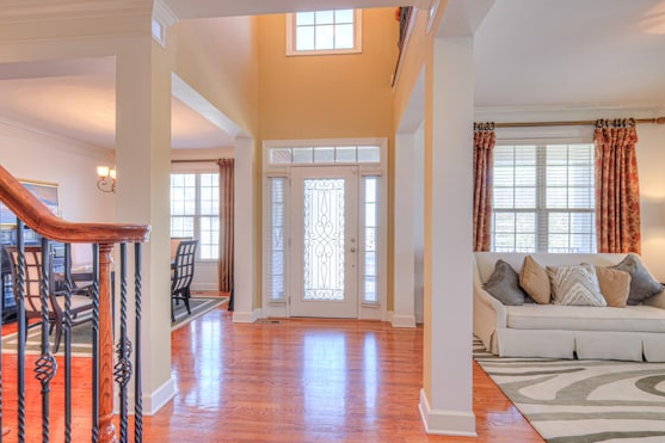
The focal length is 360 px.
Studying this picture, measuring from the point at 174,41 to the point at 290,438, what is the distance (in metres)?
2.84

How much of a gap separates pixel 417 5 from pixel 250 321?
3727 mm

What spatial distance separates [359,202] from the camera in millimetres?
4669

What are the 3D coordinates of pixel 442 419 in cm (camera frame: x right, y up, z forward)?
(65, -117, 209)

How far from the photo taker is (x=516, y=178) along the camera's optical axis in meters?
4.67

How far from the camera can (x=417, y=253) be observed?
4629 mm

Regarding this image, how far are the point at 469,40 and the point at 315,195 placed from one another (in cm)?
286

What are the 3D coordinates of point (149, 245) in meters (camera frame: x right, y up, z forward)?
(-1.19, -0.16, 2.29)

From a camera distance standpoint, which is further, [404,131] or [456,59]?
[404,131]

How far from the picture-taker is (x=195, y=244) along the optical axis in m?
5.09

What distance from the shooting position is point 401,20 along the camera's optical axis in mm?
3842

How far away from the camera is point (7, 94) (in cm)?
391

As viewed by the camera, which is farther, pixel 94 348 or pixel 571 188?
pixel 571 188

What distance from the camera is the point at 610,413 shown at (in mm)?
2307

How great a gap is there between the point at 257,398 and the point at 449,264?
5.28 feet

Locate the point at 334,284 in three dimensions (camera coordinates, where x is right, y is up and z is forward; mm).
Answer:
(27, -845, 4717)

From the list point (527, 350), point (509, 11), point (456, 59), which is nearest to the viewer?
point (456, 59)

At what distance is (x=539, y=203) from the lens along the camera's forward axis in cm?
465

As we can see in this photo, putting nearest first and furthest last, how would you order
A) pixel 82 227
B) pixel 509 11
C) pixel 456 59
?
pixel 82 227 < pixel 456 59 < pixel 509 11

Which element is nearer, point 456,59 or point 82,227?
point 82,227

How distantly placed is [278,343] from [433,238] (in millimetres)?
2220

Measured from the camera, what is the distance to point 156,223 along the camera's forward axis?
236cm

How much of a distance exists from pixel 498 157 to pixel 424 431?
3663 millimetres
